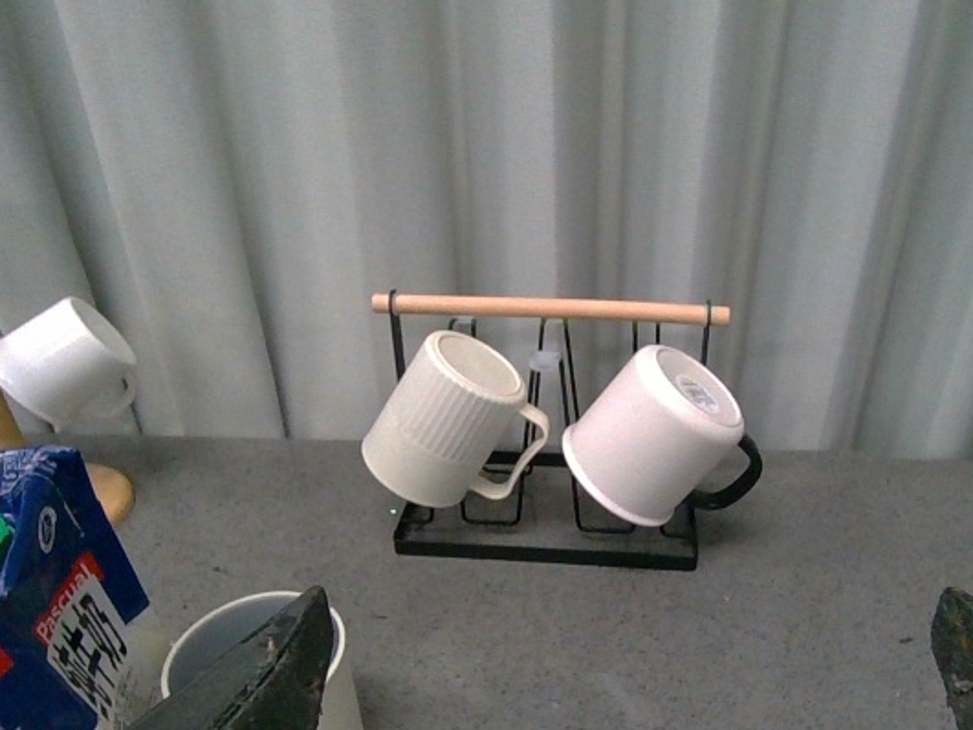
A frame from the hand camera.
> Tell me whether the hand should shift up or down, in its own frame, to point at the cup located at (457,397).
down
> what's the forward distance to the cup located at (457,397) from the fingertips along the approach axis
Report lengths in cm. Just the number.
33.4
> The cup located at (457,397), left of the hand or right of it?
left
